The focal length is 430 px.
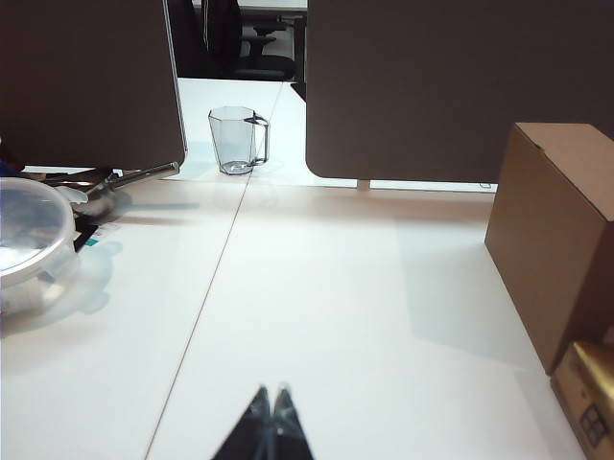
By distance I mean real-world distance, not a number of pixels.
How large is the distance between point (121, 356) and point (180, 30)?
6.995 feet

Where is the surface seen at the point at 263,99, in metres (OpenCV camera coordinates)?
(-0.144, -0.368, 1.213)

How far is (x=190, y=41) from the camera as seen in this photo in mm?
2292

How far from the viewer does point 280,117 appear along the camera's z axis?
1.082 meters

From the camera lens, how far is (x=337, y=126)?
68.1 cm

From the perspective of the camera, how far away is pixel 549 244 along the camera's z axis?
0.427m

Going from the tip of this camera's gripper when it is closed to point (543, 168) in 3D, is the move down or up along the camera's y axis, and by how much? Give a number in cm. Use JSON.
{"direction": "up", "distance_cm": 10.2}

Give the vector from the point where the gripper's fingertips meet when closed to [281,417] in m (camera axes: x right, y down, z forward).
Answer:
(-0.020, 0.123, 0.282)

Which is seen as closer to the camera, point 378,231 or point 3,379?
point 3,379

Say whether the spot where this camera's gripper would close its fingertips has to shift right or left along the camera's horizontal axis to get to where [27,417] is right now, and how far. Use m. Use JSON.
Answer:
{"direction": "left", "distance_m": 0.236}

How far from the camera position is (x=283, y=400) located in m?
0.391

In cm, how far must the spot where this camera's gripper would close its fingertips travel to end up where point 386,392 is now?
33.4

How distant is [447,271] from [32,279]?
47.1cm

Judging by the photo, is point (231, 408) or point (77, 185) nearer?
point (231, 408)

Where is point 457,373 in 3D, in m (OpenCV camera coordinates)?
(0.137, 0.137, 0.422)

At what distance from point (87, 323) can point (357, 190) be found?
0.458m

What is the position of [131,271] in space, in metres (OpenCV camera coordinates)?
(-0.228, 0.051, 0.544)

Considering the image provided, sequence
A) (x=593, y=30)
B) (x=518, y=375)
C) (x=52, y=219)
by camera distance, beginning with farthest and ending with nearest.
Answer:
1. (x=593, y=30)
2. (x=52, y=219)
3. (x=518, y=375)

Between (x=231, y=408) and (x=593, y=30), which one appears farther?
(x=593, y=30)

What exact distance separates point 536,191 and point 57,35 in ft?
2.108

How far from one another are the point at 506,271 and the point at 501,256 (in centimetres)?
2.4

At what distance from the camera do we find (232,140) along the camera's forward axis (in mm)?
750

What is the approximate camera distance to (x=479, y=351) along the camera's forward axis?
0.447 meters

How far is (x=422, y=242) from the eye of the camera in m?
0.617

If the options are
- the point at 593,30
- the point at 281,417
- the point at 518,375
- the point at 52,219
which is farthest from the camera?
the point at 593,30

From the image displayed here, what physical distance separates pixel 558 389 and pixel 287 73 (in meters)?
2.844

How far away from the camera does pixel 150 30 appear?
0.598 meters
